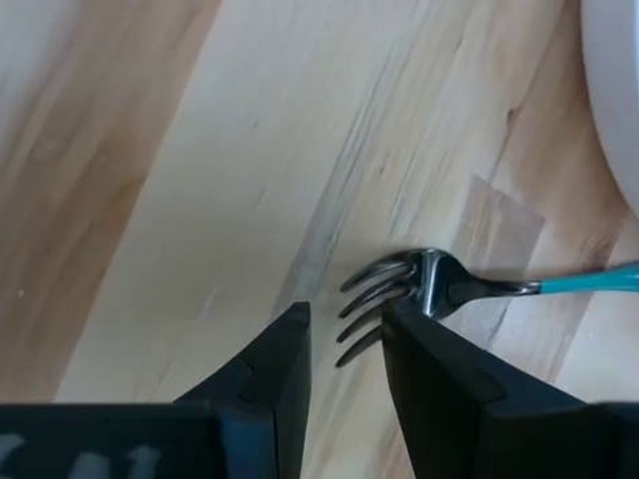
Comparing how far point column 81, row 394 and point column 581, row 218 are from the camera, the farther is point column 581, row 218.
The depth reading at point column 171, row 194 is 10.3 centimeters.
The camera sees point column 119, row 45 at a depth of 9.3 centimeters.
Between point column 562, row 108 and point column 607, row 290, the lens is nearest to point column 562, row 108.
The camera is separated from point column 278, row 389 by 6.2 centimeters.
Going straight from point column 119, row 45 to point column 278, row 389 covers 8.1 centimeters.
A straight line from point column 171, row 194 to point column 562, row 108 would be 13.7 centimeters long.
